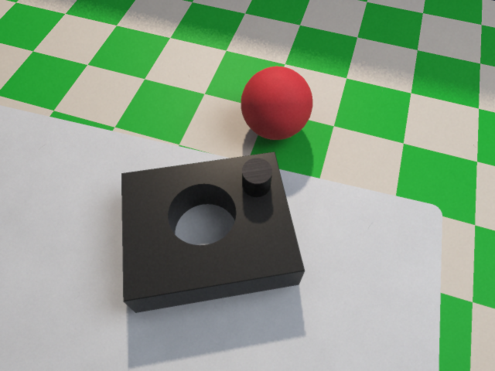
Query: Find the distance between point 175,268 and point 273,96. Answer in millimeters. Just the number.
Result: 138
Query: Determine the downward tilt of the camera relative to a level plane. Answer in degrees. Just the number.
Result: 60
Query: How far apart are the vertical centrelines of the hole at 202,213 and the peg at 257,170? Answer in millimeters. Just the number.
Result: 42
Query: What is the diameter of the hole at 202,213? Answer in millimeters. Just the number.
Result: 45
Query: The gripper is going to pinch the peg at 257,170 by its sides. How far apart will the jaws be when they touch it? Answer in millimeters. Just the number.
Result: 20
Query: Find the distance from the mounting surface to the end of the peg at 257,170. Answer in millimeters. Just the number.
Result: 18
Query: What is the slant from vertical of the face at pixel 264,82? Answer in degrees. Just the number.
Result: 67
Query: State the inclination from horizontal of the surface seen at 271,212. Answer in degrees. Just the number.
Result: 0
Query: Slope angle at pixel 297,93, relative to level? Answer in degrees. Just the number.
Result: 36
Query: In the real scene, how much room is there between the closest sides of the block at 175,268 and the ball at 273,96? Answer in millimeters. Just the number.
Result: 20
